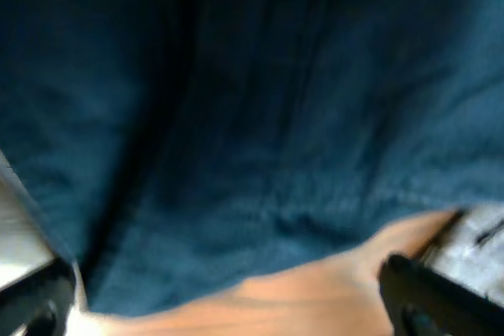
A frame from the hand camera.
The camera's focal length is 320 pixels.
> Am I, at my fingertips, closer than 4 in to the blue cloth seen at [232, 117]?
yes
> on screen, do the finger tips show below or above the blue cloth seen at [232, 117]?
below
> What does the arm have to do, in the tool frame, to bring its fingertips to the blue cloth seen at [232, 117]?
right: 0.1 in; up: 1.7 in; forward: 0.6 in
